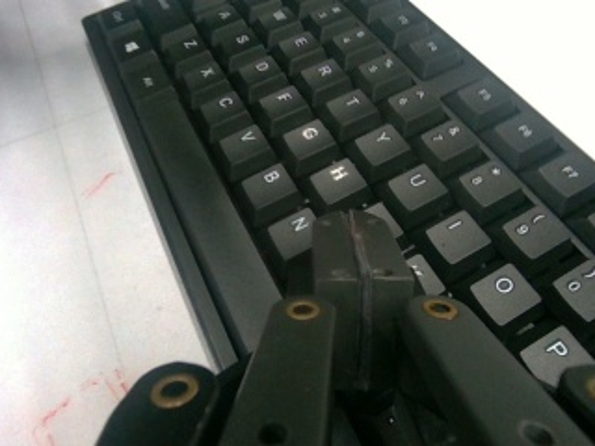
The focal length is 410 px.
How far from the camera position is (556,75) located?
0.547 ft

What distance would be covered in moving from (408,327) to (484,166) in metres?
0.074

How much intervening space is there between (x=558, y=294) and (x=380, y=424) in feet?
0.193

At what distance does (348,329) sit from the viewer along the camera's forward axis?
76 mm

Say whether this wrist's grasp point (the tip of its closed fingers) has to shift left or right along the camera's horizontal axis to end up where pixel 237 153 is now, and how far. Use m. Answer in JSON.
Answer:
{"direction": "left", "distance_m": 0.032}

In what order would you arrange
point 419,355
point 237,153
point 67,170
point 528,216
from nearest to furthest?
point 419,355, point 528,216, point 237,153, point 67,170

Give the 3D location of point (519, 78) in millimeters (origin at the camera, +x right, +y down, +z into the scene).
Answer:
(94, -61, 167)

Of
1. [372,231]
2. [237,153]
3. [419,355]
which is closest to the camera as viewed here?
[419,355]

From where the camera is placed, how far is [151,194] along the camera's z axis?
136 millimetres

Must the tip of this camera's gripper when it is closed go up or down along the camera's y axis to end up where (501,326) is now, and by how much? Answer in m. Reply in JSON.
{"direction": "down", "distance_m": 0.019}

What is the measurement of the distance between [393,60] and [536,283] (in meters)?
0.090

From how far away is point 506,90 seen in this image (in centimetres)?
13.4

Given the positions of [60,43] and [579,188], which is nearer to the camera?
[579,188]

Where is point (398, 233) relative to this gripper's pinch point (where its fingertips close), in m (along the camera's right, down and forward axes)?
(0.017, -0.003, 0.003)

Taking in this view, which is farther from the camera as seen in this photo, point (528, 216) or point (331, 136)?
point (331, 136)

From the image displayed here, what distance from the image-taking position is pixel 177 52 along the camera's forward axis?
16.0cm

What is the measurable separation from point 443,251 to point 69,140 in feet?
0.493

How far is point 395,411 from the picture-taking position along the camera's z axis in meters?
0.078

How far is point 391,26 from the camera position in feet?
0.509

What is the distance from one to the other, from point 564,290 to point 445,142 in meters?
0.054

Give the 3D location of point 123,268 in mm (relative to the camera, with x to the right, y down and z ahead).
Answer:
(-58, 15, 137)

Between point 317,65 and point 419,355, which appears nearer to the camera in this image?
point 419,355

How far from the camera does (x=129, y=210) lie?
0.148 metres

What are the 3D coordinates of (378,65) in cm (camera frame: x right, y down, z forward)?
(2.9, -5.7, 14.5)

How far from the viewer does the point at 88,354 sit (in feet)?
0.407

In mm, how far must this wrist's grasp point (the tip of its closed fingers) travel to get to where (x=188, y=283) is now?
46
